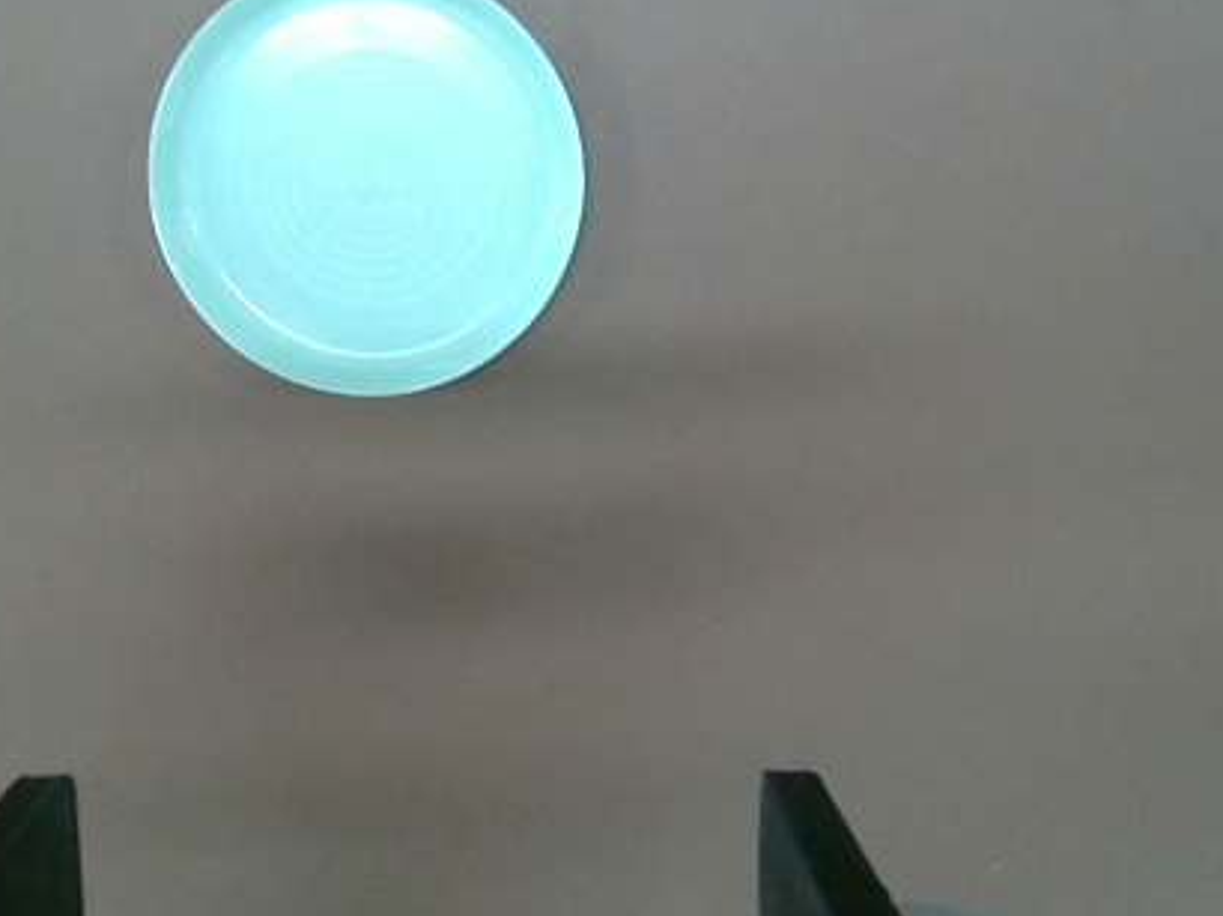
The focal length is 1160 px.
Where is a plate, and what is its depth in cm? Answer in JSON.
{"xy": [368, 147], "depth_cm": 49.9}
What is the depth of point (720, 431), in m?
0.523
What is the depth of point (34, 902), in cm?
13.6
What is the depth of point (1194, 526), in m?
0.528
